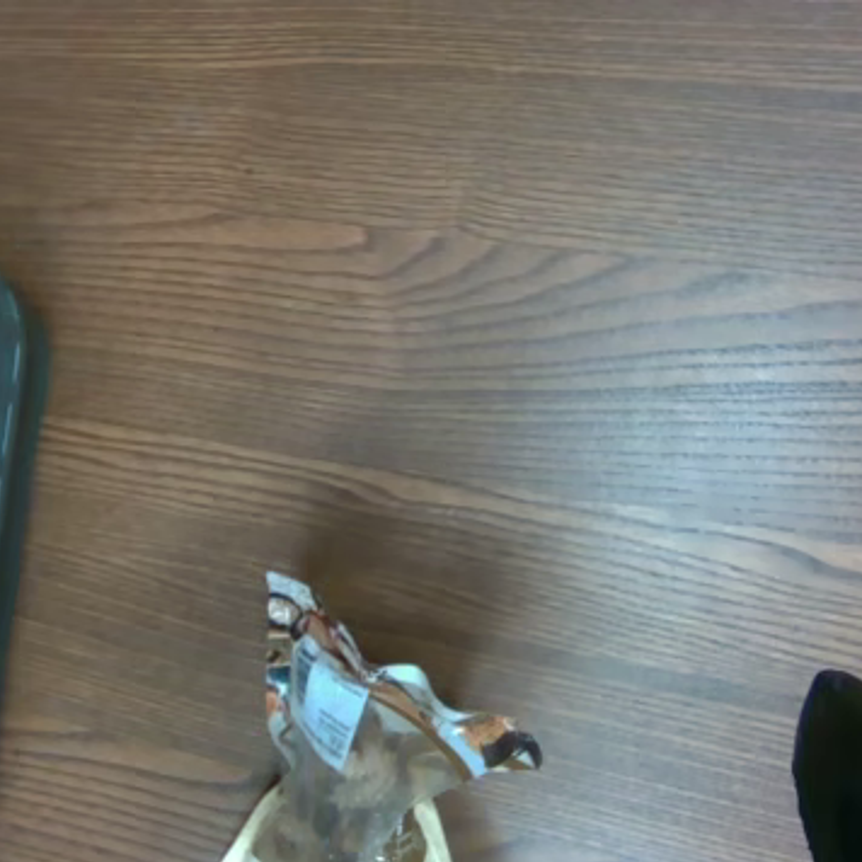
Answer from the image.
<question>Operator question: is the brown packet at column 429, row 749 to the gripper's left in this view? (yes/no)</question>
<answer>No</answer>
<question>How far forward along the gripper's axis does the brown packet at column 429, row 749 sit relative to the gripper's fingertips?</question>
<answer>Approx. 5.7 inches</answer>
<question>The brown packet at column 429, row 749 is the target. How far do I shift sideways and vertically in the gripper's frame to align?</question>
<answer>Right by 0.9 inches / down by 6.5 inches</answer>
